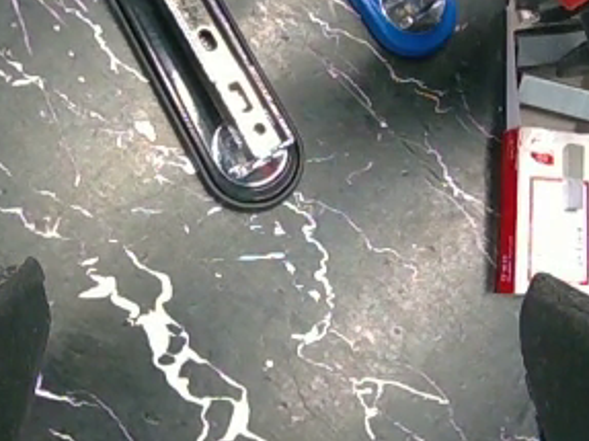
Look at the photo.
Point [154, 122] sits 309 mm from the camera.
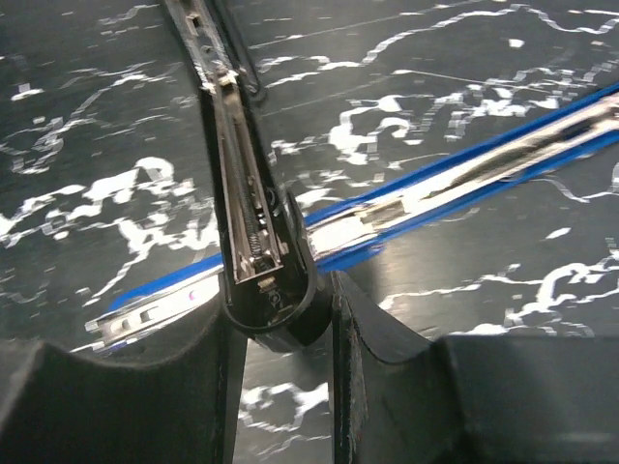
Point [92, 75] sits 225 mm from the camera.
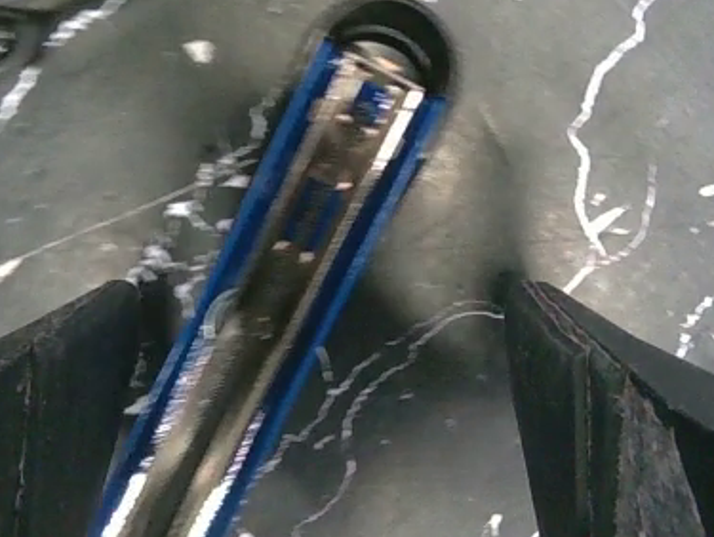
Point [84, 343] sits 118 mm from the camera.
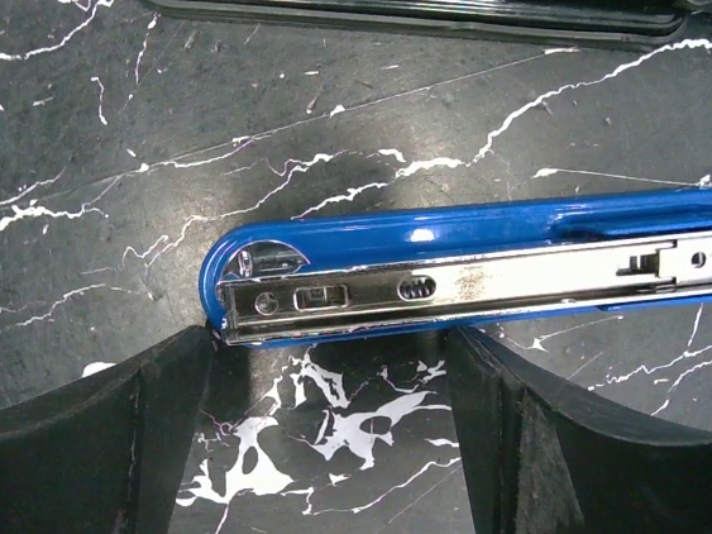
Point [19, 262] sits 151 mm from the camera.
